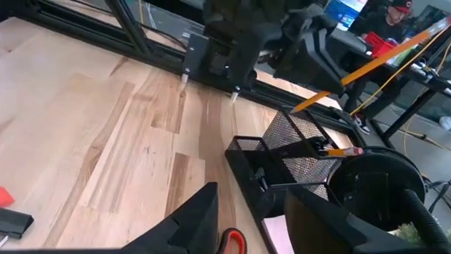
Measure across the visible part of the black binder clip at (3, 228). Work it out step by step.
Real size ≈ 2.8 cm
Edge pixels: (3, 209), (4, 244)
Size in the image = √((4 - 3)² + (244 - 209)²) = 35 px
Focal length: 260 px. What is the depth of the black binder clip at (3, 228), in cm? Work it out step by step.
Distance = focal length · real size / size in the image = 260 · 2.8 / 35 = 20.8 cm
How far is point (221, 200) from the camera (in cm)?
33.3
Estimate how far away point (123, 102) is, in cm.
39.3
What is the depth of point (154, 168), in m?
0.328
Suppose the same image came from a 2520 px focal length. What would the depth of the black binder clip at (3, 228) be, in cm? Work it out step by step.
Distance = focal length · real size / size in the image = 2520 · 2.8 / 35 = 201.6 cm
